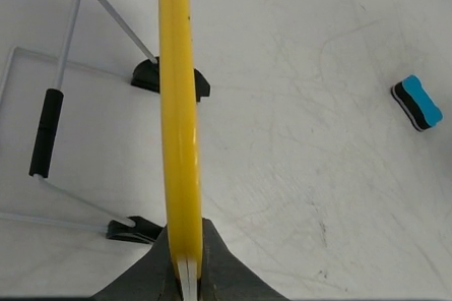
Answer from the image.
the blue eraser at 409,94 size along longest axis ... 7.0 centimeters.
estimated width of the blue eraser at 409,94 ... 3.7 centimeters.
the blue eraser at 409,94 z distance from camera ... 50.9 centimeters.
